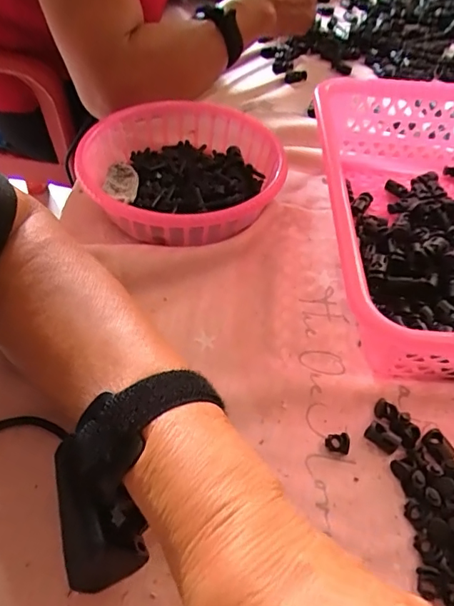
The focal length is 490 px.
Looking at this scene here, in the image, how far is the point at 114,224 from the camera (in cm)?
40.3

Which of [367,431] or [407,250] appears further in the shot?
[407,250]

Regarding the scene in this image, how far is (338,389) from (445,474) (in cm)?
7.7

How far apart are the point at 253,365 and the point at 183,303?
0.075m

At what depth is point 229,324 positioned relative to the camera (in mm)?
352

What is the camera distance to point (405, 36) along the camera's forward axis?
67.4 cm

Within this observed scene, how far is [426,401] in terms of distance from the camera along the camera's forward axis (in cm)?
31.6

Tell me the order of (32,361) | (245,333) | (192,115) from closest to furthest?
(32,361) → (245,333) → (192,115)

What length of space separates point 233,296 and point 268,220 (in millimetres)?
87

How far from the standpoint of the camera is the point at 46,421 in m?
0.289

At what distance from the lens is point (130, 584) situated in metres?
0.244

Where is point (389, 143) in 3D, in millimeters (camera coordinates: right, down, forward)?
(159, -156, 478)

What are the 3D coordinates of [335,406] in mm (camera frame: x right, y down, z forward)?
(68, 66, 310)

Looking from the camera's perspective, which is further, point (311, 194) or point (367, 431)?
point (311, 194)

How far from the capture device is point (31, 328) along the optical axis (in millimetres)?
254

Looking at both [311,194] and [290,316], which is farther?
[311,194]

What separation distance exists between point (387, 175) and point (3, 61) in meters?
0.503

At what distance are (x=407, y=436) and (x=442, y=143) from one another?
1.034 ft

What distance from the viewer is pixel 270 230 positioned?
0.411m

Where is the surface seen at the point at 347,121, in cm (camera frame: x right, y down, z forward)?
(11.2, -16.8, 45.1)

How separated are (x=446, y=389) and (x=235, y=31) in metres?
0.433

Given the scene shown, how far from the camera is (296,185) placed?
17.88 inches

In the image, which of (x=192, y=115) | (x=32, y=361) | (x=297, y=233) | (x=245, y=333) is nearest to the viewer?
(x=32, y=361)
